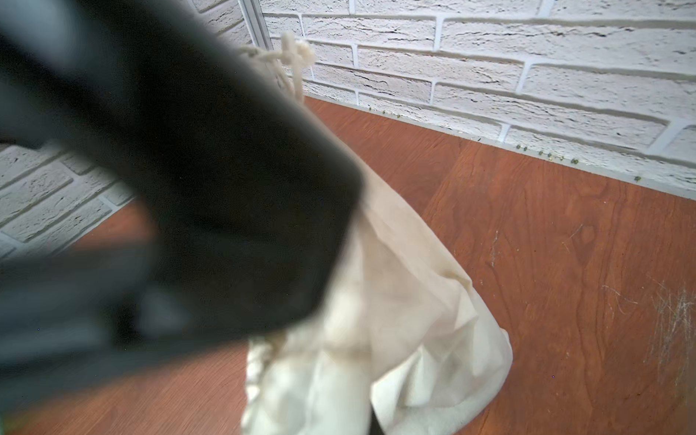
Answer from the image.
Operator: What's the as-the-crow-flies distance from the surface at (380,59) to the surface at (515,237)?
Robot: 15 in
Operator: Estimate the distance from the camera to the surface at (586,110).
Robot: 14 in
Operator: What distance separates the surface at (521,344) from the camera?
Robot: 10 in
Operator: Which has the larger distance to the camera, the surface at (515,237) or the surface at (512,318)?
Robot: the surface at (515,237)
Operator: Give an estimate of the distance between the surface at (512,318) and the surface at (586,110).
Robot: 12 in
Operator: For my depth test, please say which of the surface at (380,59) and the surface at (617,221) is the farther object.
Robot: the surface at (380,59)
